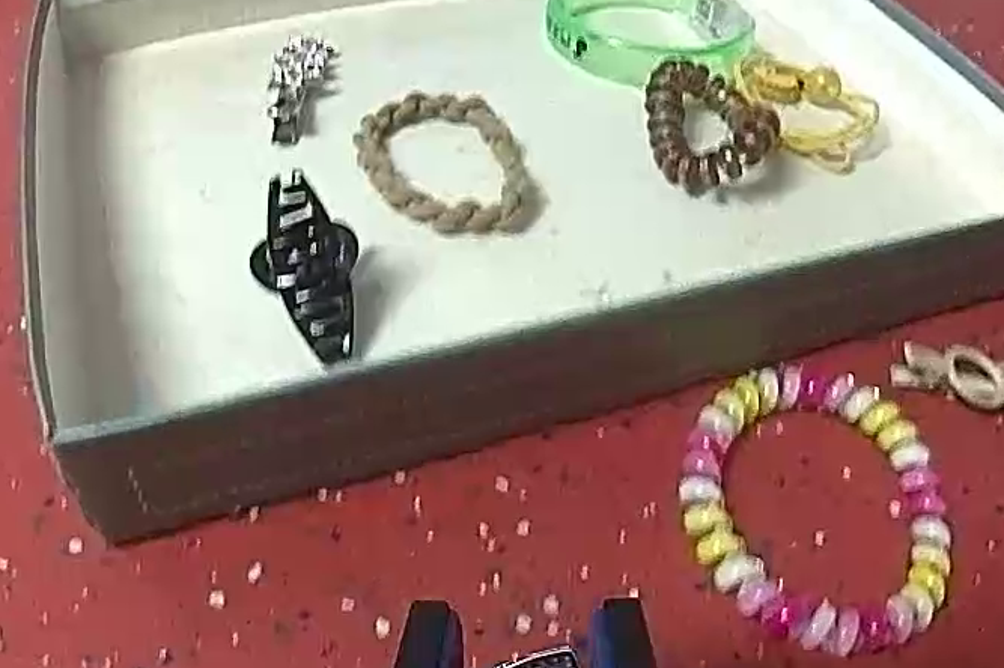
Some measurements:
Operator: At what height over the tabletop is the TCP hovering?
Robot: 1.7 inches.
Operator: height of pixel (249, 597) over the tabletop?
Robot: 0.0 inches.
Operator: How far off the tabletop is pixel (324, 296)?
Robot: 0.6 inches.
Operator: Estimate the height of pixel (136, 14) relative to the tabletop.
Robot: 0.7 inches.
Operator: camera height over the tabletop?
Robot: 6.5 inches.
